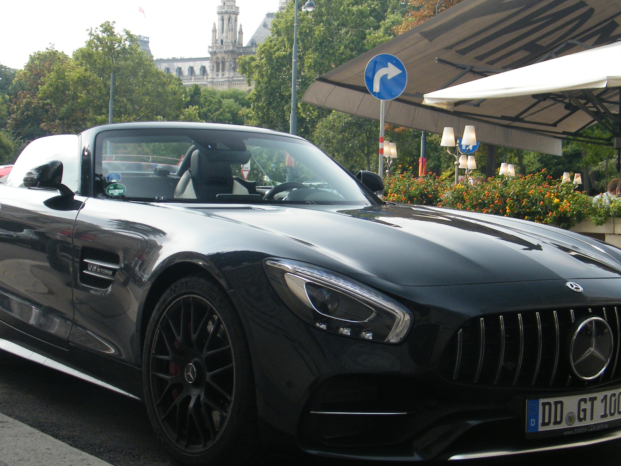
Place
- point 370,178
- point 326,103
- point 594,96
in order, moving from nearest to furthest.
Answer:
point 370,178 → point 594,96 → point 326,103

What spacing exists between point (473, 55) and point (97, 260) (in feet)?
60.0

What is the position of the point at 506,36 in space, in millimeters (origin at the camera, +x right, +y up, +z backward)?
(4432, 4440, -21136)

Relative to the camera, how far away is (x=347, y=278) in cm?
311

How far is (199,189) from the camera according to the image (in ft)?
14.6

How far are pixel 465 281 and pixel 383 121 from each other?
31.7 feet

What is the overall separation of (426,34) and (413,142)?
2783 cm

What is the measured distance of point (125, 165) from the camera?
457cm

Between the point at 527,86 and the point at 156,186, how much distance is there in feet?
34.7

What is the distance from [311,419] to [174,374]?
2.38 ft

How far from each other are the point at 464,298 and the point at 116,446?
65.8 inches

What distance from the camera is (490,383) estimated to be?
9.95 ft

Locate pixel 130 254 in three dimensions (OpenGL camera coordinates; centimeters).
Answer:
(-74, -9, -384)

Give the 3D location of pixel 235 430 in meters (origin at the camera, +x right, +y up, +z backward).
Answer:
(-0.26, -0.68, -3.22)

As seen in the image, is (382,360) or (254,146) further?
(254,146)

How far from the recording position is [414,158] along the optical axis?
49965 millimetres

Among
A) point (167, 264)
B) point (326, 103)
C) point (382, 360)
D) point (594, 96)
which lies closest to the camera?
point (382, 360)

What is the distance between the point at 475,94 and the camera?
14595 millimetres

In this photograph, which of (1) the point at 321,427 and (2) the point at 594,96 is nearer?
(1) the point at 321,427

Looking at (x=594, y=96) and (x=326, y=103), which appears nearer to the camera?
(x=594, y=96)

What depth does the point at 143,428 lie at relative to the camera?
4.20 m

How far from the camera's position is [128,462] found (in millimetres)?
3645

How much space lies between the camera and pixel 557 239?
159 inches
